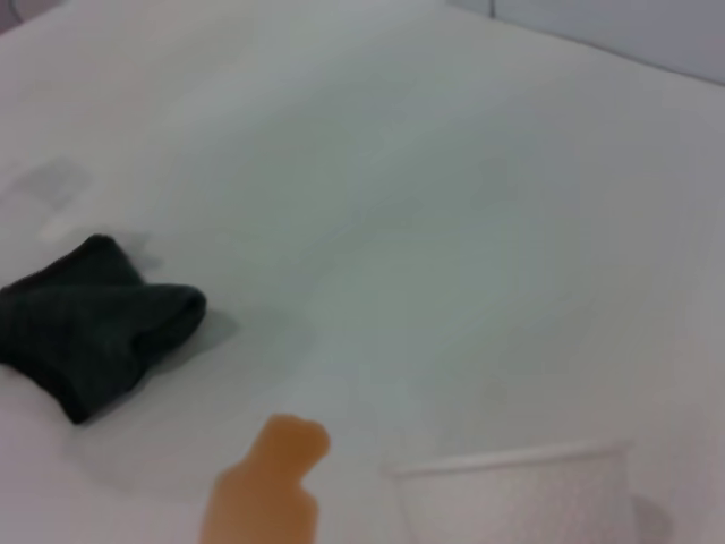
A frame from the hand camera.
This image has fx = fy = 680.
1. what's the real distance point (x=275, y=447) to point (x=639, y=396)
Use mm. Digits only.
152
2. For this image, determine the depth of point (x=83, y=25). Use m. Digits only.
0.604
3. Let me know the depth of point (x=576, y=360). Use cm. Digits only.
29.6
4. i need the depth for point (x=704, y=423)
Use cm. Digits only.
26.8
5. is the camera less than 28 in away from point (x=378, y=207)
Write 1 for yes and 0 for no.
1
